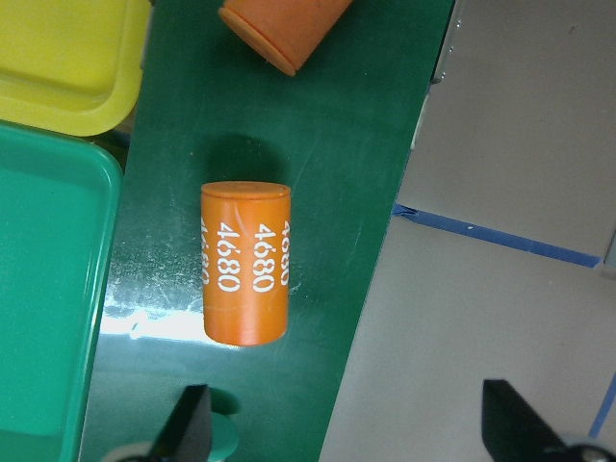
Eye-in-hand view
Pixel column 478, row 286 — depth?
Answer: 355 millimetres.
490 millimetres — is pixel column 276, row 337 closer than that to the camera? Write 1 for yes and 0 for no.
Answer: 1
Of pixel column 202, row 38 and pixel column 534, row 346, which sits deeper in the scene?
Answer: Pixel column 534, row 346.
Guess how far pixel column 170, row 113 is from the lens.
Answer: 234 millimetres.
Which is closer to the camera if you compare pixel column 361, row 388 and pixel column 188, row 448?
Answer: Pixel column 188, row 448.
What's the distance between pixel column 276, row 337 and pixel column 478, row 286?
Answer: 202 millimetres.
